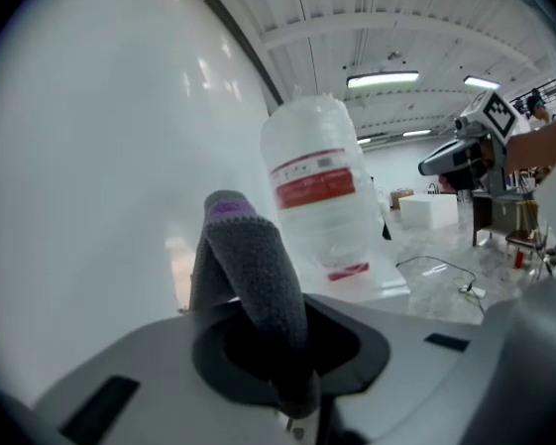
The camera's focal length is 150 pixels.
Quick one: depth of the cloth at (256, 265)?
6.2 cm

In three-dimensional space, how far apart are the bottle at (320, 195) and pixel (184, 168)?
33.4 cm

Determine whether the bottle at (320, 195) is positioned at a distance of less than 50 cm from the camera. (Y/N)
Y

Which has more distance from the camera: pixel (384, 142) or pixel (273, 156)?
Pixel (384, 142)

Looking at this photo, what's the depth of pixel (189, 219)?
32.9 cm

